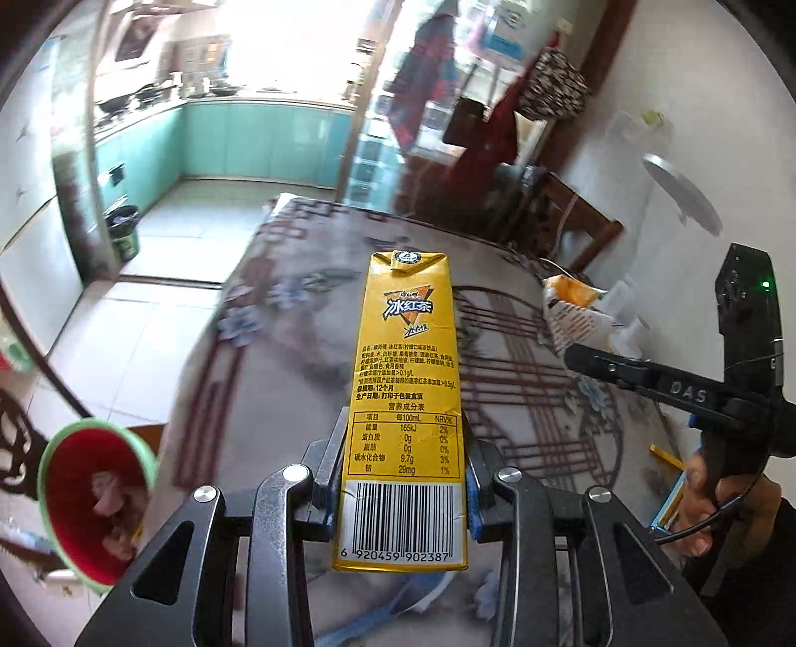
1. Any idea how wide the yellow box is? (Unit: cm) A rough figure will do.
3 centimetres
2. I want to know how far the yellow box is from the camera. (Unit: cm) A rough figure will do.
7 centimetres
